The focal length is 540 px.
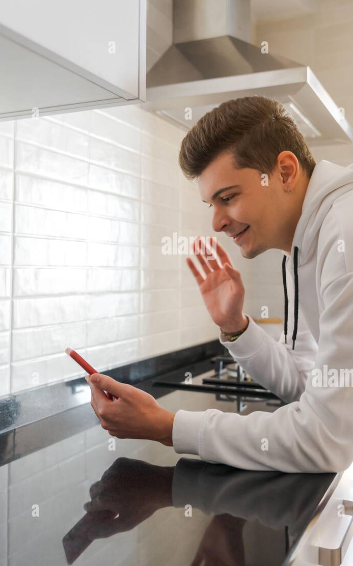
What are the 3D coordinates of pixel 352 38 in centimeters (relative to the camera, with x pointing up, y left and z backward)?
(110, -79, -240)

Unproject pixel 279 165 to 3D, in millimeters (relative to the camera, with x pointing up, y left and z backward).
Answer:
(224, -196, -1022)

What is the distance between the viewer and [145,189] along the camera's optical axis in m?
1.71

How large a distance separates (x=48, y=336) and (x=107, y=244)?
336 mm

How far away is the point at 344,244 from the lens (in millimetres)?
802

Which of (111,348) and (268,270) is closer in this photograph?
(111,348)

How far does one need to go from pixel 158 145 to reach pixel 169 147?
0.31ft

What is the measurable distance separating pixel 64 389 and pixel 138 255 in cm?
52

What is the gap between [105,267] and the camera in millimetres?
1488

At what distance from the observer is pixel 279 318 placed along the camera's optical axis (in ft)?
7.47

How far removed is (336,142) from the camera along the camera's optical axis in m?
2.03

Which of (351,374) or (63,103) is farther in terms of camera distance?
(63,103)

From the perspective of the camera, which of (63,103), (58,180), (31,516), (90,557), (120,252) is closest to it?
(90,557)

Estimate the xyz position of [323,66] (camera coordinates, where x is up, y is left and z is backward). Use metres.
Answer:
(1.00, -0.68, -2.46)

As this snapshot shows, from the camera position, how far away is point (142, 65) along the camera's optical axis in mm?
926

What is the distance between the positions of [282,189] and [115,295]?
67 centimetres

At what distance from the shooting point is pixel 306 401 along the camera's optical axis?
0.83m

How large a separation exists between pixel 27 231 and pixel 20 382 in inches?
13.0

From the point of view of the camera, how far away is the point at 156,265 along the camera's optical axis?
177 cm

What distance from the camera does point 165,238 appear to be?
184 centimetres

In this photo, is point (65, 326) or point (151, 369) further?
point (151, 369)

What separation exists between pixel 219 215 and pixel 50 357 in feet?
1.73

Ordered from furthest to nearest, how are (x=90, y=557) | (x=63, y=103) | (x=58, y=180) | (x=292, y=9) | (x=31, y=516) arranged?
(x=292, y=9), (x=58, y=180), (x=63, y=103), (x=31, y=516), (x=90, y=557)
